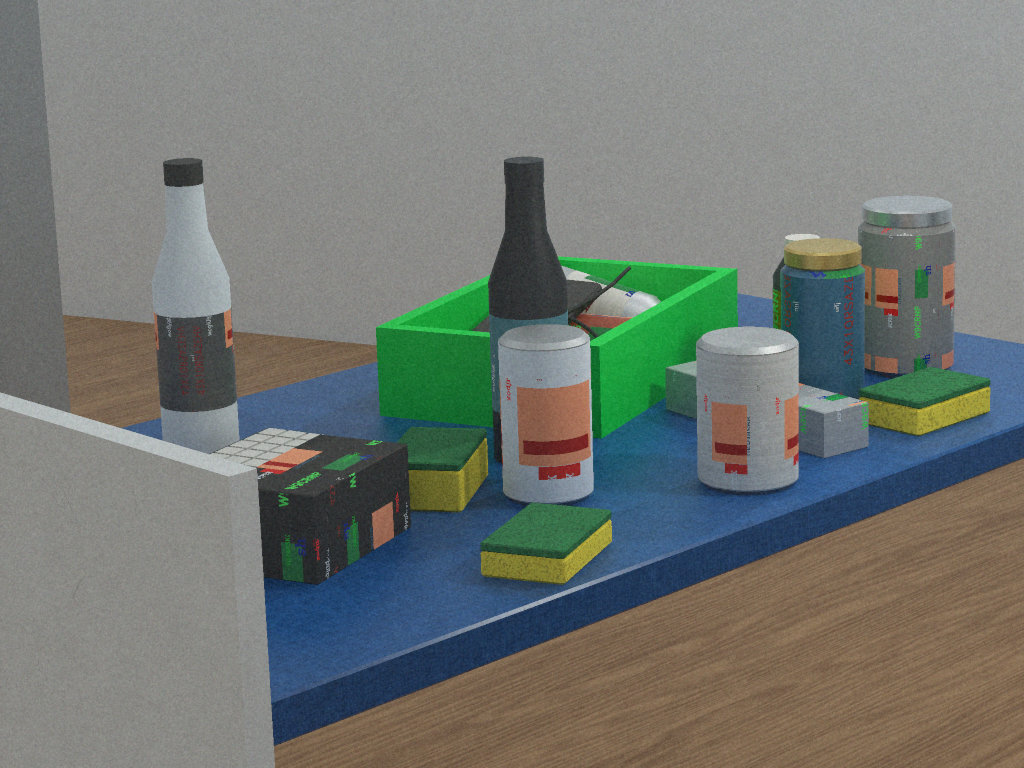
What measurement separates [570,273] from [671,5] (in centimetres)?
244.2

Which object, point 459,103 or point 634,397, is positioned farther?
point 459,103

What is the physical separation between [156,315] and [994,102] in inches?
106.18

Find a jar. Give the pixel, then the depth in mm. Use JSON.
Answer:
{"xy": [908, 284], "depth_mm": 2056}

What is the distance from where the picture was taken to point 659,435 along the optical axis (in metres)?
1.940

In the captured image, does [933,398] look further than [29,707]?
Yes

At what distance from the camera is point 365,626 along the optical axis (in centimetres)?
154.3

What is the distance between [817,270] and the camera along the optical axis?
6.321 ft

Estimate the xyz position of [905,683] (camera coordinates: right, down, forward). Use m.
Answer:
(0.509, 0.387, 3.172)

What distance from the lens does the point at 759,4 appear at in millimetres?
4467

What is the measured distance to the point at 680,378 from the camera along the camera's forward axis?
198.8 centimetres

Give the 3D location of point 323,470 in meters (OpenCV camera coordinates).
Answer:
(-0.128, 0.059, 1.660)

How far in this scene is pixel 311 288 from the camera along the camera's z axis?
16.648ft

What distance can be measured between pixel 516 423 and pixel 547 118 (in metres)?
3.018

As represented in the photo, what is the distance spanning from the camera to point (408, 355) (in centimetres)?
199.6

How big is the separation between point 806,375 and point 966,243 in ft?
8.288

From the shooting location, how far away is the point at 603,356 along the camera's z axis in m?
1.926

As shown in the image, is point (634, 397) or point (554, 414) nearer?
point (554, 414)
